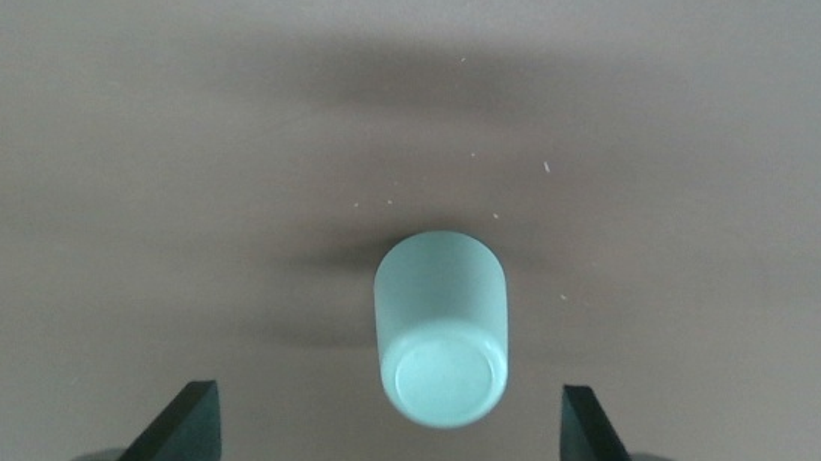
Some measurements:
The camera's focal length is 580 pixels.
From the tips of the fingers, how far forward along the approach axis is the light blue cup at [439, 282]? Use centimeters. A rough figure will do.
I'd say 12 cm.
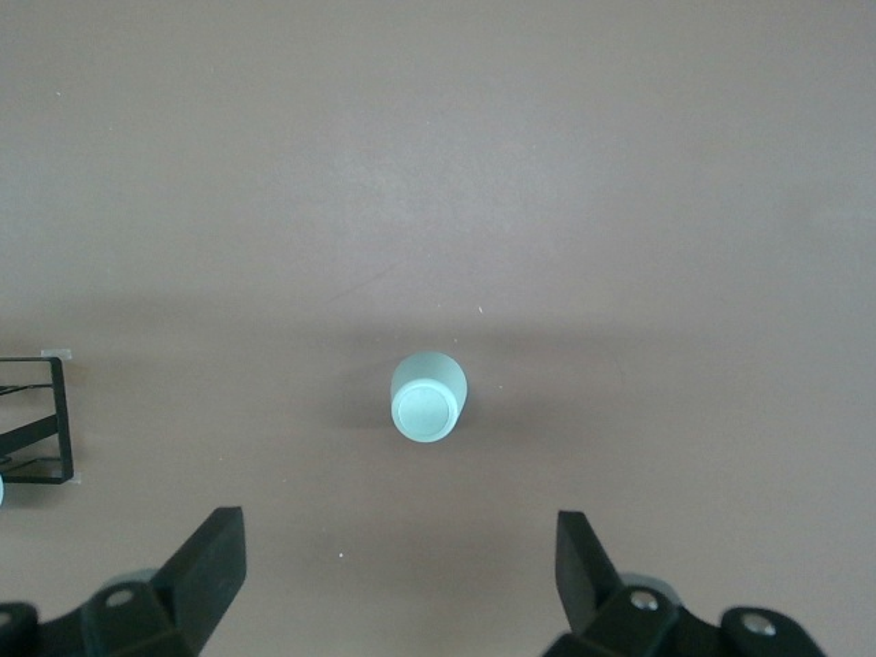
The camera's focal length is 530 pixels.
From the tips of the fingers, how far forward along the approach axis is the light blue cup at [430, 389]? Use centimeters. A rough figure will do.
I'd say 28 cm.
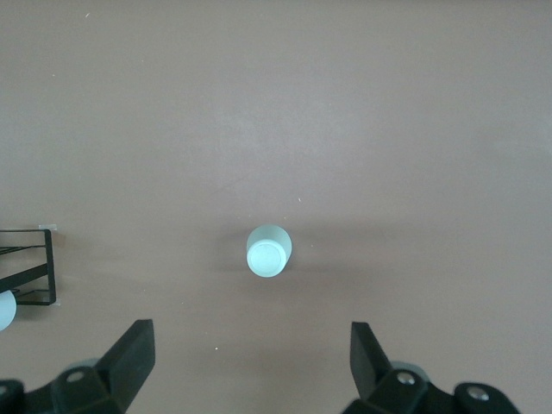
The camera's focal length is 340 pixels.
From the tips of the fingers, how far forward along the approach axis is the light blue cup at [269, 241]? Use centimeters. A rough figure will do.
I'd say 31 cm.
